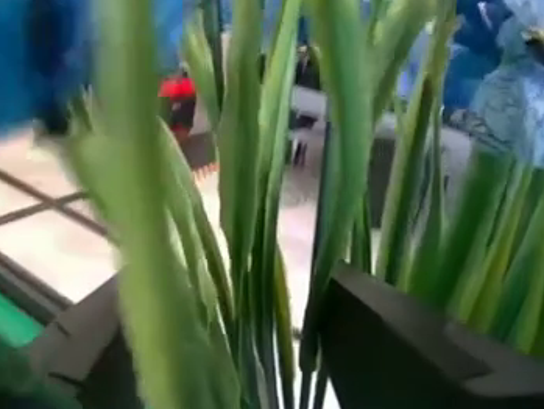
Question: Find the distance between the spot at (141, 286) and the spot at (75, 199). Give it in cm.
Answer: About 248.8 cm apart.

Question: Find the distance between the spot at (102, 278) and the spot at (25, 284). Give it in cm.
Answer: About 152.8 cm apart.

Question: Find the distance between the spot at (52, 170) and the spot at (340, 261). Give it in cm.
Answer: About 281.5 cm apart.

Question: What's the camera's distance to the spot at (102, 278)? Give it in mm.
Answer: 1824 mm.

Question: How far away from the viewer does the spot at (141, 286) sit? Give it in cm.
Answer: It's about 6.4 cm away.

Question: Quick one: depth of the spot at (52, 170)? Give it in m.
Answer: Somewhere near 2.627 m.

